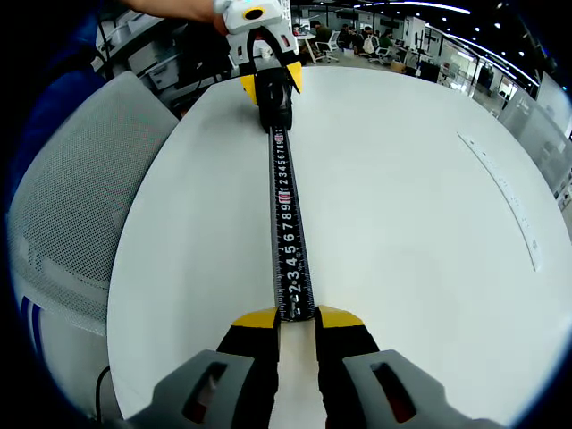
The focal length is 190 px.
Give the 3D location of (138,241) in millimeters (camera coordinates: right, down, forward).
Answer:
(-184, 27, 168)

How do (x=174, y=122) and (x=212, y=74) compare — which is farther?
(x=212, y=74)

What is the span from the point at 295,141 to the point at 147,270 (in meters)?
0.231

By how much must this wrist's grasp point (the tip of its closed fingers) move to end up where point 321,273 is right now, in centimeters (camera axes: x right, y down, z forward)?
(1.7, -2.0, 1.5)

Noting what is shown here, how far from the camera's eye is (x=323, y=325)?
0.272 ft

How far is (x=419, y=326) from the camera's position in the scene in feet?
0.352

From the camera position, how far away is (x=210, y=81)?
0.806m

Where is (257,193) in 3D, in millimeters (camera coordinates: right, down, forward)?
(-36, -26, 187)

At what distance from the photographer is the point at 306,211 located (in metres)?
0.171

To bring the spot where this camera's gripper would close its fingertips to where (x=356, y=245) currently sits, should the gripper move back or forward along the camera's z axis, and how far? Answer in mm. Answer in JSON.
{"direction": "forward", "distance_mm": 25}

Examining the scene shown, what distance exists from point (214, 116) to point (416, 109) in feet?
1.351

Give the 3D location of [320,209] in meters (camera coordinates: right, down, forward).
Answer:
(0.024, -0.009, 0.171)

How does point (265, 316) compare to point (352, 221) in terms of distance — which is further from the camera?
point (352, 221)

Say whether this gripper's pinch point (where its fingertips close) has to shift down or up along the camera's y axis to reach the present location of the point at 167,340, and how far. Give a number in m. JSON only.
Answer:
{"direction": "down", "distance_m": 0.044}

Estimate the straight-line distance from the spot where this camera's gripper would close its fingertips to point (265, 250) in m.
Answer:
0.053

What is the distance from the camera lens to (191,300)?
133mm

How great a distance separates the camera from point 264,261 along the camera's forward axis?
0.489ft

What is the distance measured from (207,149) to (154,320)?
0.749 ft

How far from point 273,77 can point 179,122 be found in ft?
0.859

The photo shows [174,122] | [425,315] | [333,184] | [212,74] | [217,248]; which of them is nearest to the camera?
[425,315]

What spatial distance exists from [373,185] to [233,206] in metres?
0.143

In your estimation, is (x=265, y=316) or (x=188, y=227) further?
(x=188, y=227)

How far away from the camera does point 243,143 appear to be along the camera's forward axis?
0.238m

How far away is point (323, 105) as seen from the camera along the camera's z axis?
0.286 meters

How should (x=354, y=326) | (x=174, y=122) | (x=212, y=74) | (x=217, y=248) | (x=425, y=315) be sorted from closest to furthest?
1. (x=354, y=326)
2. (x=425, y=315)
3. (x=217, y=248)
4. (x=174, y=122)
5. (x=212, y=74)

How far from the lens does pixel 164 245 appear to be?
0.163 metres

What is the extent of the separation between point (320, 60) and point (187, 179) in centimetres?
478.1
